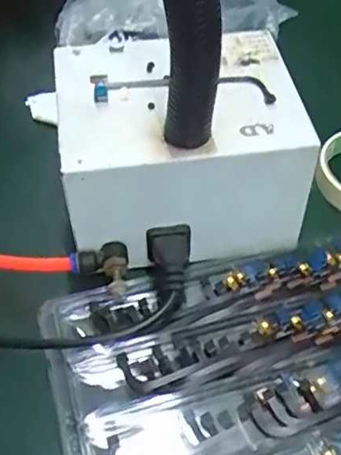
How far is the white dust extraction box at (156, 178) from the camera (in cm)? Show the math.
Edge pixels: (31, 116), (310, 116)
Actual span ~ 19.6 cm
Span in the image = 310 - 31 = 279 px
Focal length ~ 590 px
Distance = focal length * actual span / span in the image = 590 * 19.6 / 279 = 41.4 cm
